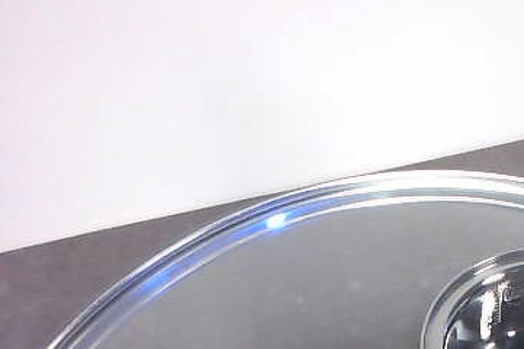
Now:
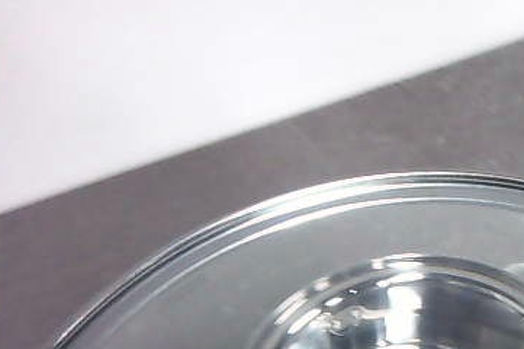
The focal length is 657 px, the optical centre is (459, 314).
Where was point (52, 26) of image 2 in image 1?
[338, 55]
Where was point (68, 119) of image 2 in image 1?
[334, 127]
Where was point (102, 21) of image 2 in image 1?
[373, 54]
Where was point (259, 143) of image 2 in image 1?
[470, 162]
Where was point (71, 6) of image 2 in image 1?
[354, 40]
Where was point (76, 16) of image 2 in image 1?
[355, 49]
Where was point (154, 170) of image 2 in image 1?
hidden
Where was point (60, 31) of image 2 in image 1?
[342, 58]
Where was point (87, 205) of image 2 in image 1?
hidden
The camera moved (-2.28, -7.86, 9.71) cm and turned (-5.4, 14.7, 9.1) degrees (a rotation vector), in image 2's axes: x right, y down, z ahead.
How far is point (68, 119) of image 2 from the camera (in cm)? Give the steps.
In image 1: (334, 127)
Lens distortion: small
With the camera's turn undone = (334, 127) rotated by (5.4, -14.7, -9.1) degrees = (101, 76)
Disparity in y = 76 − 119 = -43 px
Pixels from centre = 76 − 314 = -238 px
Depth = (focal length × move down − pixels from centre × move ahead) / disparity = (657 × (-7.86) − (-238) × 9.71) / (-43) = (-5164.02 − (-2310.98)) / (-43) = -2853.04 / (-43) = 66.3 cm
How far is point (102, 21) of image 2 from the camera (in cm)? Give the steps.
In image 1: (373, 54)
Lens distortion: small
With the camera's turn undone = (373, 54) rotated by (5.4, -14.7, -9.1) degrees = (131, -12)
Disparity in y = -12 − 21 = -33 px
Pixels from centre = -12 − 314 = -326 px
Depth = (focal length × move down − pixels from centre × move ahead) / disparity = (657 × (-7.86) − (-326) × 9.71) / (-33) = (-5164.02 − (-3165.46)) / (-33) = -1998.56 / (-33) = 60.6 cm
